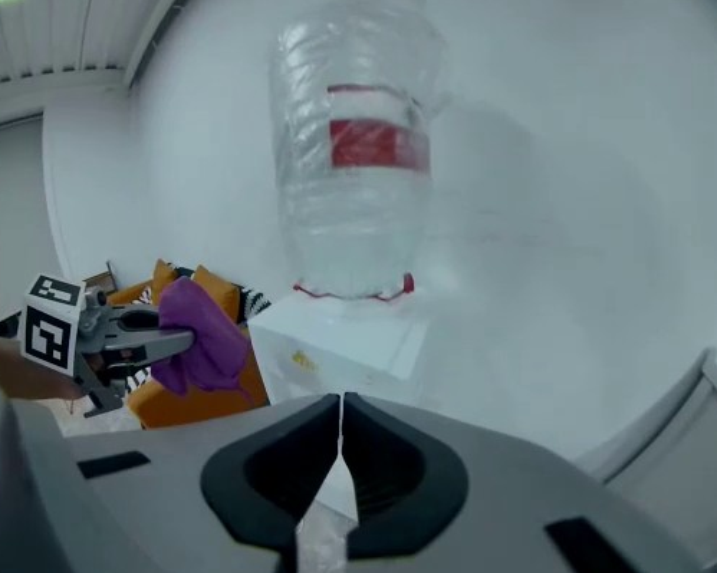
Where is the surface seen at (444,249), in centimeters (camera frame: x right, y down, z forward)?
(22.0, -9.5, 53.2)

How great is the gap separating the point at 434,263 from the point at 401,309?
0.752ft

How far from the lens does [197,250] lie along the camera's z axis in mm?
1215

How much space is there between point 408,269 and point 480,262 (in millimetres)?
250

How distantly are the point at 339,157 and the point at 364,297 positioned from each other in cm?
23.7

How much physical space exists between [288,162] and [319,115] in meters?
0.080

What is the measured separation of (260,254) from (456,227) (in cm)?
77.4

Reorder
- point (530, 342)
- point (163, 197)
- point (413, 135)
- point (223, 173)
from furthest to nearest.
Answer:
1. point (163, 197)
2. point (223, 173)
3. point (530, 342)
4. point (413, 135)

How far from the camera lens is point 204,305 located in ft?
0.737

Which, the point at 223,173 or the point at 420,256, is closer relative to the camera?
the point at 420,256

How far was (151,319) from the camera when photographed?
20.9 cm

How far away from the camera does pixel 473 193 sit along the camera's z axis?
0.457 meters

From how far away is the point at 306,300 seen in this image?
421 mm

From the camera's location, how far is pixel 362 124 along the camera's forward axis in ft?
0.754

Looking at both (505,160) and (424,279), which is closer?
(505,160)

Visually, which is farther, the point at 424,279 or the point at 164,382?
the point at 424,279

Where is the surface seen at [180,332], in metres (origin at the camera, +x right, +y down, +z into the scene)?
(-0.205, 0.053, 0.203)

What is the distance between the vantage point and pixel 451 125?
42.4 cm

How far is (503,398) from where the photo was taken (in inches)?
22.27

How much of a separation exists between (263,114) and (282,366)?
87.3 cm

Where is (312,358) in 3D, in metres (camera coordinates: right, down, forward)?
(-0.070, 0.111, 0.320)

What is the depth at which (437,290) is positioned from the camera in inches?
22.62

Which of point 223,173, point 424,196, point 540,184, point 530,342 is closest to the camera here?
point 424,196
